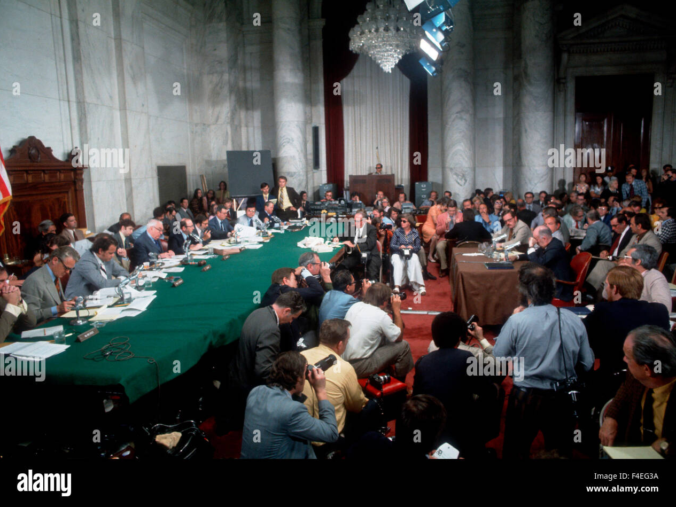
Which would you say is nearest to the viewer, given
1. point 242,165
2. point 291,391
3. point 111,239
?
point 291,391

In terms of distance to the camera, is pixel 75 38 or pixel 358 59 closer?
pixel 75 38

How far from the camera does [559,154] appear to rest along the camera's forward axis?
12745 millimetres

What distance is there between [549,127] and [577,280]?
24.7 ft

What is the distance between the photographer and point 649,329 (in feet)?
8.04

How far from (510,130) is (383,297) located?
10438mm

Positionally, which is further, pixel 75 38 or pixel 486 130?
pixel 486 130

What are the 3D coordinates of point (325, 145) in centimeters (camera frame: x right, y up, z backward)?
(-35, 310, -1445)

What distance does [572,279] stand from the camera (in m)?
6.04

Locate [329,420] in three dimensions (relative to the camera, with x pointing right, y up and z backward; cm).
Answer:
(-4, -92, -278)

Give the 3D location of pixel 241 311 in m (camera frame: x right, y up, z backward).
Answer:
(-0.83, -0.50, -4.32)

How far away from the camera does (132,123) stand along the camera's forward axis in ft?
31.9

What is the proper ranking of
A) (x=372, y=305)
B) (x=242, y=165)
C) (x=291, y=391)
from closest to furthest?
(x=291, y=391), (x=372, y=305), (x=242, y=165)

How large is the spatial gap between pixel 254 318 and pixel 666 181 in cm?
1063

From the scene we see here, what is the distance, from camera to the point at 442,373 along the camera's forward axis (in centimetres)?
303

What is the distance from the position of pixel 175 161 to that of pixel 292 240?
5.31m

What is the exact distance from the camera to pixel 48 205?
749 centimetres

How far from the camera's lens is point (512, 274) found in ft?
19.2

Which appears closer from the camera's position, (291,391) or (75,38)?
(291,391)

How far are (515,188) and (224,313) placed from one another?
35.3 feet

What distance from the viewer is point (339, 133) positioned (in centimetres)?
1435

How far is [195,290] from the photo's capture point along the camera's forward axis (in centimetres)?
487

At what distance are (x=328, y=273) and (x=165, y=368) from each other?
266 cm
